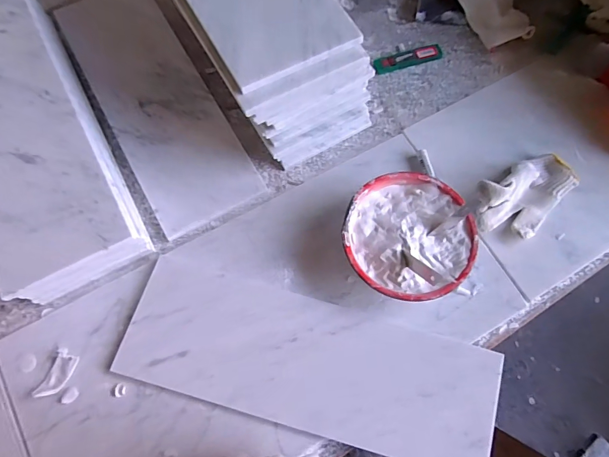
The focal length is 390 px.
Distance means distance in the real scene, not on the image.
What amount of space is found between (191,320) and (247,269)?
9.3cm

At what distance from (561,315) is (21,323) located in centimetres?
136.4

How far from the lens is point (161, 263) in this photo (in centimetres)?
52.3

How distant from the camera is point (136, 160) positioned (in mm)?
587

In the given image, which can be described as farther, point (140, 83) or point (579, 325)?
point (579, 325)

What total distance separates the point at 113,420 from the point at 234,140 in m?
0.397

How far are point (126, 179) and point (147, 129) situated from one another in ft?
0.267

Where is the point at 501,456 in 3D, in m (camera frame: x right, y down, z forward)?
(0.418, 0.484, 0.768)

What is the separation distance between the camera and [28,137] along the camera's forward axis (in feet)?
1.740

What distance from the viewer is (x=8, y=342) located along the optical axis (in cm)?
50.5

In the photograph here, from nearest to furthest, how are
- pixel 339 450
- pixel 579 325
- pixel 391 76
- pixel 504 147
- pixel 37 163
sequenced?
pixel 339 450 → pixel 37 163 → pixel 504 147 → pixel 391 76 → pixel 579 325

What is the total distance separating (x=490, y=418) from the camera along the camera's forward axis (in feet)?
1.416

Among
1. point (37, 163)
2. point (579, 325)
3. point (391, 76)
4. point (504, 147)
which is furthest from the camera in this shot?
point (579, 325)

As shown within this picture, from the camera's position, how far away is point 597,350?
3.703 feet

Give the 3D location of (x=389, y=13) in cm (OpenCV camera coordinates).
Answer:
(15.2, -37.7, 70.3)

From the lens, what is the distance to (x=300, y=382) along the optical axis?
18.11 inches

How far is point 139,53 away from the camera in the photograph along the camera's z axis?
651mm

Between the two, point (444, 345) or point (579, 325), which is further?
point (579, 325)

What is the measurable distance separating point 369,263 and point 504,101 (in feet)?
1.216

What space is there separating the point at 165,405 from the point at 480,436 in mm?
372

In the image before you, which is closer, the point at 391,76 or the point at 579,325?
the point at 391,76

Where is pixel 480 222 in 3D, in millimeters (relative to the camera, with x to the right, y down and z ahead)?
(241, -8, 516)

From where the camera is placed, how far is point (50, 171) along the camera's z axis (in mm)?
510
